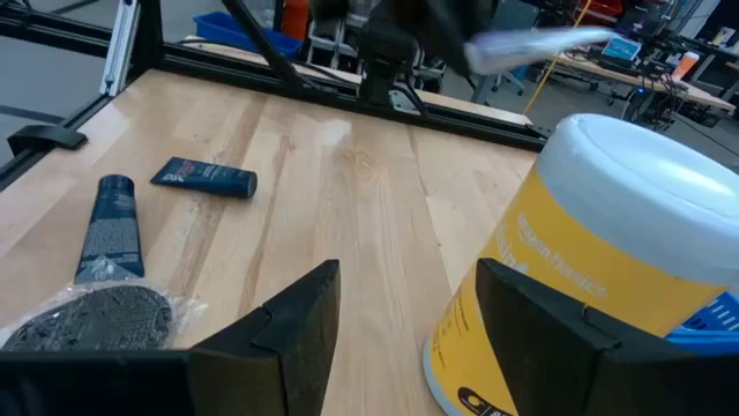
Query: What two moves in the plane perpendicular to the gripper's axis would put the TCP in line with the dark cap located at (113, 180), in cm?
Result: left: 24.5 centimetres, down: 3.8 centimetres
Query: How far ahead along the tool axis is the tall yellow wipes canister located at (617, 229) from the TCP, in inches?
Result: 2.0 inches
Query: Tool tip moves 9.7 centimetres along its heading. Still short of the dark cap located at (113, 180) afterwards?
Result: yep
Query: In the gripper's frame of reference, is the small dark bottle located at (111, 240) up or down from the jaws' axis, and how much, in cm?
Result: down: 7.4 centimetres
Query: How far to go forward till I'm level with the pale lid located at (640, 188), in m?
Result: 0.052 metres
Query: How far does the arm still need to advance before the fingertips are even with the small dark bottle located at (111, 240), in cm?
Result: 17.6 centimetres
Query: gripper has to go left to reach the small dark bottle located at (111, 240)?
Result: yep
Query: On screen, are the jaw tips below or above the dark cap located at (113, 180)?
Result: below
